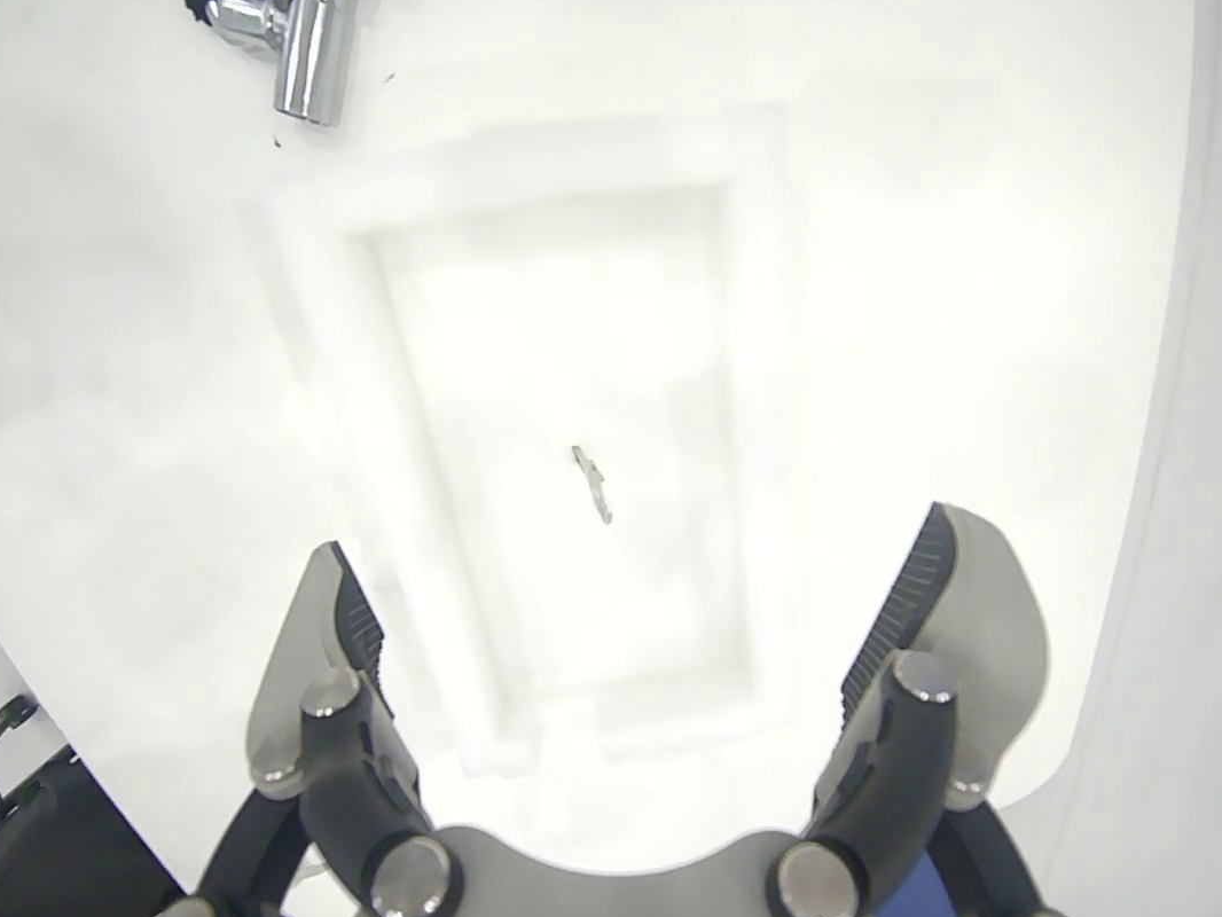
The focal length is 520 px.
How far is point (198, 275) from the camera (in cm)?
21.1
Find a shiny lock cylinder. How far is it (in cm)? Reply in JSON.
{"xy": [308, 49], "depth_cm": 18.1}
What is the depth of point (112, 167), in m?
0.192
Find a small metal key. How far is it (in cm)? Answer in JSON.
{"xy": [595, 486], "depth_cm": 26.7}
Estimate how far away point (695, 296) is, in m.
0.234
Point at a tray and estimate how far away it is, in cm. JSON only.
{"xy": [314, 274], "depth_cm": 21.6}
